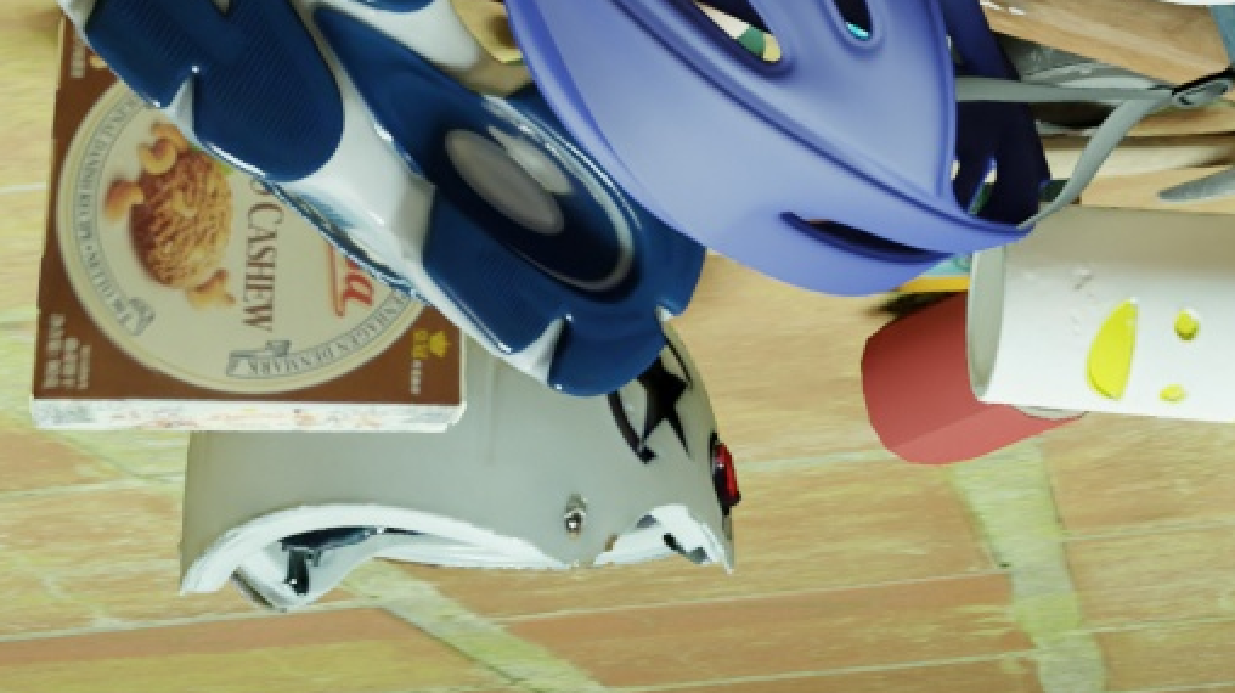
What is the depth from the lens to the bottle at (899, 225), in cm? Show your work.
Opposite edges: (685, 232), (1046, 162)
Actual span across the view ≈ 15.6 cm
Span in pixels = √((1046 - 685)² + (232 - 162)²) = 368 px
Focal length ≈ 2230 px
Distance from the camera = focal length · actual span / span in pixels = 2230 · 15.6 / 368 = 94.5 cm
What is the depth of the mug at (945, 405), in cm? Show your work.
Opposite edges: (863, 353), (1073, 418)
Actual span across the view ≈ 11.4 cm
Span in pixels = √((1073 - 863)² + (418 - 353)²) = 220 px
Distance from the camera = focal length · actual span / span in pixels = 2230 · 11.4 / 220 = 115.6 cm
